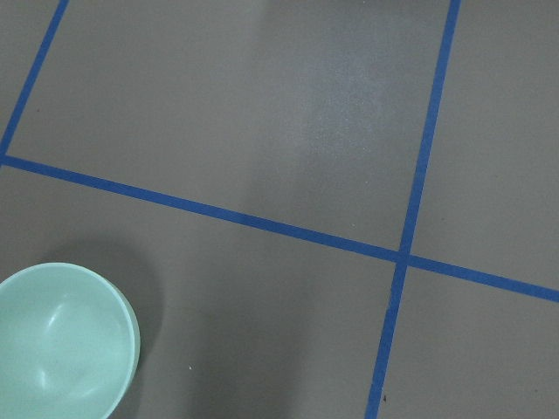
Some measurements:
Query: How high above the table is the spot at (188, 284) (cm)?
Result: 0.0 cm
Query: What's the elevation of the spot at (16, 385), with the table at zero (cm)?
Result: 2.3 cm
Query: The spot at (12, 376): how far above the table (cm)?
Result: 2.4 cm
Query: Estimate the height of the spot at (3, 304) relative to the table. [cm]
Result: 4.5 cm
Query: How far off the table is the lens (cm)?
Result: 36.9 cm
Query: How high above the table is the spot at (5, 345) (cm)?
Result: 2.8 cm
